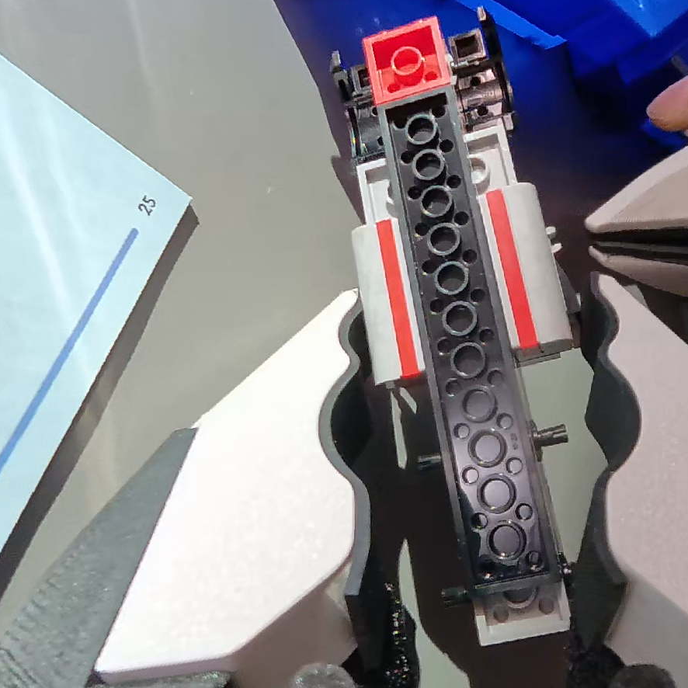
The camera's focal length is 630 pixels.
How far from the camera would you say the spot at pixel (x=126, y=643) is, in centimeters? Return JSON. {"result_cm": 7.0}
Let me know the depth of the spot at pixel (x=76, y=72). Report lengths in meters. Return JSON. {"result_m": 0.131}
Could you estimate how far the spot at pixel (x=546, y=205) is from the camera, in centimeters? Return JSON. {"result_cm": 26.1}
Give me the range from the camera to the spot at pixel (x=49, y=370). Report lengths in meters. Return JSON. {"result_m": 0.113}
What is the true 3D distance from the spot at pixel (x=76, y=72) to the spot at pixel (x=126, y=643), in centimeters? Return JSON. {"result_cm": 10.4}
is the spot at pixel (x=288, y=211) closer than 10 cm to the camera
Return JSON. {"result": false}
